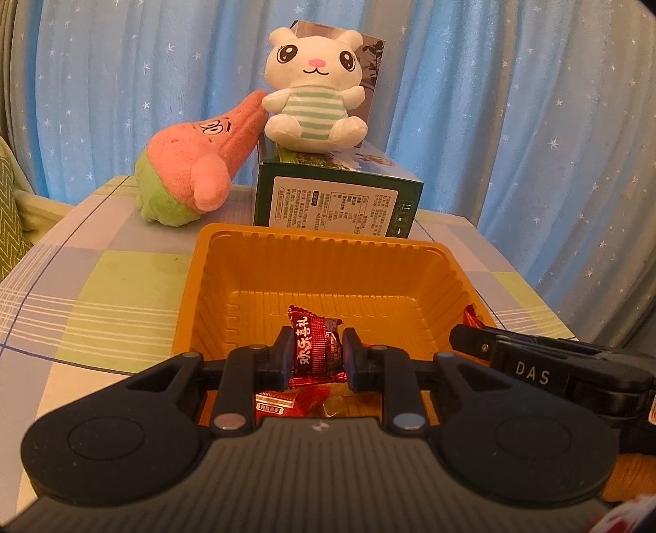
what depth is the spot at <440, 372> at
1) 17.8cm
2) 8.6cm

2

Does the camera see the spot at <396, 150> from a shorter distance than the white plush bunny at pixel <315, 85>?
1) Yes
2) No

2

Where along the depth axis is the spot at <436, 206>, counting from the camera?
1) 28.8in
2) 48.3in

1

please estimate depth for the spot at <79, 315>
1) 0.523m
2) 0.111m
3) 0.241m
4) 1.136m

3

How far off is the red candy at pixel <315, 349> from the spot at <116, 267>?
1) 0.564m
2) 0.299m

2

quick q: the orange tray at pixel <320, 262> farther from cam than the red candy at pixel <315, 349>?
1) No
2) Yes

2

